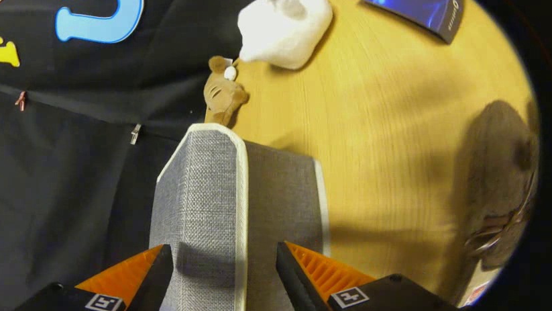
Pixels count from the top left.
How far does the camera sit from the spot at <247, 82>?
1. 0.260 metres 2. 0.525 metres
2.
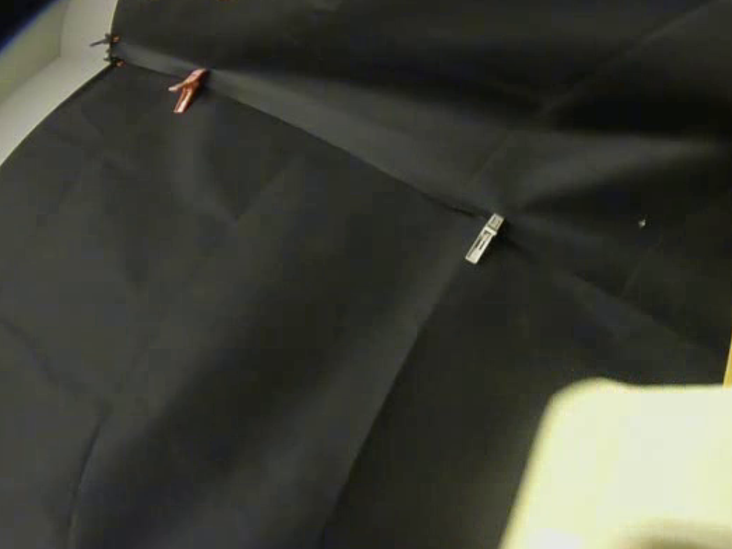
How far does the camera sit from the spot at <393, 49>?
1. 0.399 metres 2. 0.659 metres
2.
